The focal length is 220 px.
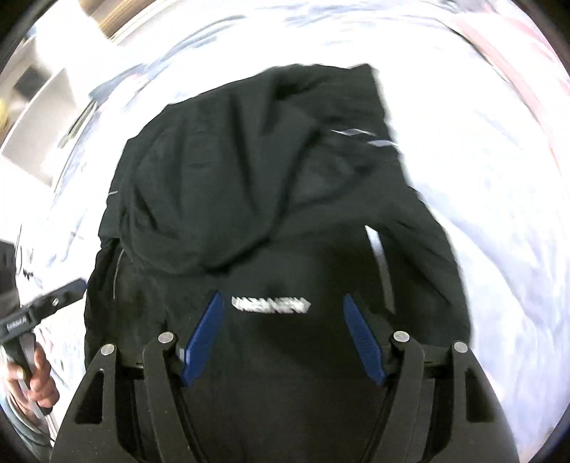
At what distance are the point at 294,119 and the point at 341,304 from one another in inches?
7.11

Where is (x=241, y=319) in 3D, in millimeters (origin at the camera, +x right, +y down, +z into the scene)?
(-43, 82, 195)

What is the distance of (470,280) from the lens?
157mm

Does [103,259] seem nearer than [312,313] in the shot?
No

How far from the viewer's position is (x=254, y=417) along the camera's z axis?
153 mm

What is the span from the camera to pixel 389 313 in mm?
163

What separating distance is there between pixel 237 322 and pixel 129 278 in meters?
0.183

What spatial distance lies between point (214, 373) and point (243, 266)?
0.384ft

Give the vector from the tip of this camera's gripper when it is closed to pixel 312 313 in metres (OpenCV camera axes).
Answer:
(0.021, 0.033, 0.051)

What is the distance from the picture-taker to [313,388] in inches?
6.13

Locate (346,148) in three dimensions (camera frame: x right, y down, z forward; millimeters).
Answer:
(58, -84, 196)

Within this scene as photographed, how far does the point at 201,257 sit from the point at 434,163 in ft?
0.927

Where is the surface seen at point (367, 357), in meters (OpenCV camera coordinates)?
(0.033, 0.050, 0.074)

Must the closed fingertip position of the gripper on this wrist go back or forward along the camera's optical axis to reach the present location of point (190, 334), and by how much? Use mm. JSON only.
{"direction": "back", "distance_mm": 56}

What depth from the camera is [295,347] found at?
0.174 meters

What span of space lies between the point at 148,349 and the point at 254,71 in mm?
516

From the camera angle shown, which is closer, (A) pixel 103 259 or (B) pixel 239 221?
(B) pixel 239 221

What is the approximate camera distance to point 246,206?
7.42 inches

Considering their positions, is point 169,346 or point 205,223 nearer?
point 169,346

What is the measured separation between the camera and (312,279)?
0.190 metres

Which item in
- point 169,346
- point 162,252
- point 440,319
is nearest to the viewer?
point 169,346

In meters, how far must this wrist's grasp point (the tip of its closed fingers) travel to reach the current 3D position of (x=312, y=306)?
0.063

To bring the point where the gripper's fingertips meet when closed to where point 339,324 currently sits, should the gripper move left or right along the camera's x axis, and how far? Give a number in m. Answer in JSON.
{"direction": "right", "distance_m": 0.044}

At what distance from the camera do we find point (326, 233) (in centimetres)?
19.8

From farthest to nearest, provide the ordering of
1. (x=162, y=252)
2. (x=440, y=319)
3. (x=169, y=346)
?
(x=162, y=252) → (x=440, y=319) → (x=169, y=346)

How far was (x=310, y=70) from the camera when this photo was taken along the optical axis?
9.28 inches

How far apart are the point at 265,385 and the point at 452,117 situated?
42.5cm
